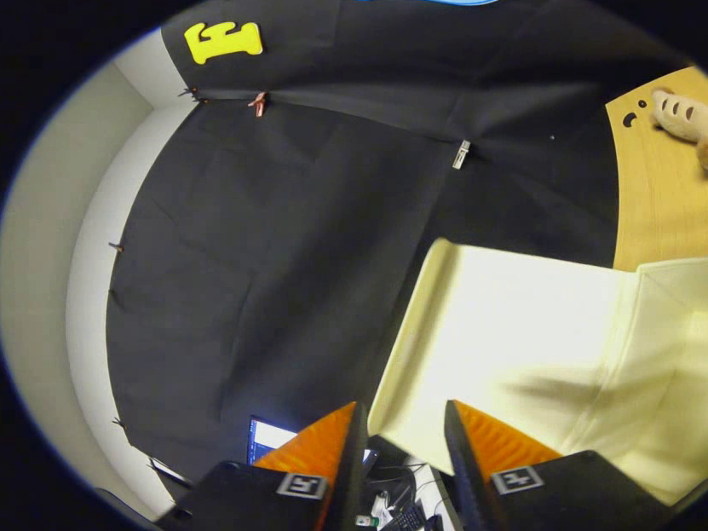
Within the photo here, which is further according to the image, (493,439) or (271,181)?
(271,181)

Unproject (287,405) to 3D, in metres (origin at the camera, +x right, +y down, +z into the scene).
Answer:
(-0.217, 0.462, 0.720)

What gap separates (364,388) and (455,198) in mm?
672

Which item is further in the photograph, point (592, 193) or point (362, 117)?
point (362, 117)

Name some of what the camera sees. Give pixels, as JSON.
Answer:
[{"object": "desk", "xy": [448, 519]}, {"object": "wooden board", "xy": [669, 212]}, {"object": "pale storage box", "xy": [584, 349]}, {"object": "keyboard", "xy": [400, 527]}]

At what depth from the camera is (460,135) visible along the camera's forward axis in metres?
0.751

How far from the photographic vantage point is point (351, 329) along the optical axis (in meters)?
0.737

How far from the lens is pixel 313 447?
0.091m

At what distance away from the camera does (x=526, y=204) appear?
2.306ft

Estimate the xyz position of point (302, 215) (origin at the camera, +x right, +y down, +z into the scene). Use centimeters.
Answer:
(-15.7, -17.1, 81.0)

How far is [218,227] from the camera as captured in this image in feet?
2.763

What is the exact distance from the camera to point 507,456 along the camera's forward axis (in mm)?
67

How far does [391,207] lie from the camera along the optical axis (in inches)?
30.66

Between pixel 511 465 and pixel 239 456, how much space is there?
3.436 feet

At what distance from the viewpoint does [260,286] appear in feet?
2.584

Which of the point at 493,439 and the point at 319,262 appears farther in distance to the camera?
the point at 319,262

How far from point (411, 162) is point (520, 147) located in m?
0.343

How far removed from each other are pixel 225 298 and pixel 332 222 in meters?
0.417
